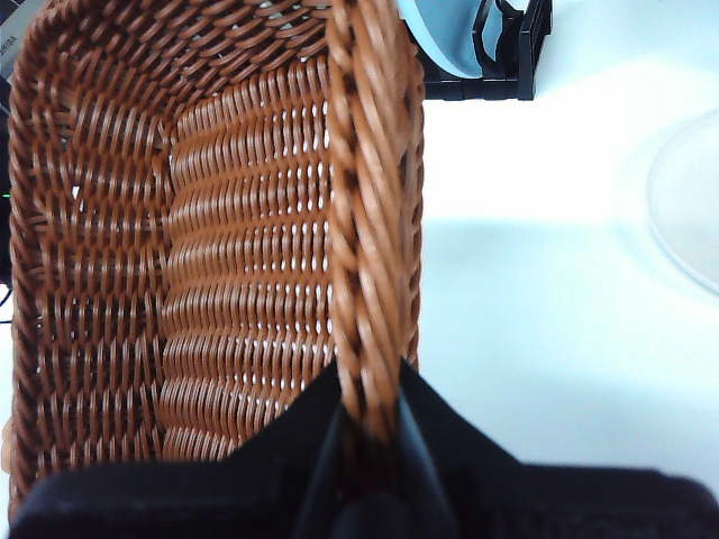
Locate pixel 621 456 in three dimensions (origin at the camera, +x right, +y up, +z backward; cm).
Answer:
(16.9, -12.6, -34.1)

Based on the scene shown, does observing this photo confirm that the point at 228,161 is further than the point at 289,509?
Yes

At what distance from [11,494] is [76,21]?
194 mm

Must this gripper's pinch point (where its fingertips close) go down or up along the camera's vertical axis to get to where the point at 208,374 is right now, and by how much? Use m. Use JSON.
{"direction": "down", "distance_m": 0.020}

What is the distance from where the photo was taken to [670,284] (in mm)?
394

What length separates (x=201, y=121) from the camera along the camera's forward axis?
241mm

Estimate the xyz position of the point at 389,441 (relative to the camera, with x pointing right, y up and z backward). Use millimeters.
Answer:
(4, -36, -106)

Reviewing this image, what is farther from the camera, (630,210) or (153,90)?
(630,210)

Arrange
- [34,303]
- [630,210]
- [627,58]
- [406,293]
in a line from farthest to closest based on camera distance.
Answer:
[627,58] → [630,210] → [34,303] → [406,293]

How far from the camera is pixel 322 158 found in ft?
0.650

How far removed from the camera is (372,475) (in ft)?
0.341

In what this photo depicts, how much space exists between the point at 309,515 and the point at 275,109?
0.174 metres

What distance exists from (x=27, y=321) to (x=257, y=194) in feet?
0.353

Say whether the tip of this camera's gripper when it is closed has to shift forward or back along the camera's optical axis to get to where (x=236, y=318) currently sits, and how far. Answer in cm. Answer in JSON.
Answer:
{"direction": "forward", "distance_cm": 8.1}

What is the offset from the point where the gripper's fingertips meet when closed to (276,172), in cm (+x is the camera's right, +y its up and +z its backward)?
(-3.8, 6.6, -7.8)

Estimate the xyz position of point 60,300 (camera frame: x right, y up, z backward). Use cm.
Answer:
(-13.2, -1.4, -21.9)

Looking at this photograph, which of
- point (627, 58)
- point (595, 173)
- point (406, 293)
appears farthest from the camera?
point (627, 58)

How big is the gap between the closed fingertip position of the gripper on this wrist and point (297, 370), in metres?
0.066

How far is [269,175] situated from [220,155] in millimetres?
33

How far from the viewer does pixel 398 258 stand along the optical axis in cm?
10.9

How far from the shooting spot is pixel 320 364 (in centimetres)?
18.6

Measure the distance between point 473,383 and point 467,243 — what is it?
5.42 inches

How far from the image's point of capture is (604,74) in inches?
21.09

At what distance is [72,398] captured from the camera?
0.218 metres

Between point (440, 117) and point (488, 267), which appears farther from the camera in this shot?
point (440, 117)

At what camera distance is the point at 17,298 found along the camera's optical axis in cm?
21.0

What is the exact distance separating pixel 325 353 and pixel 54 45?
0.560ft
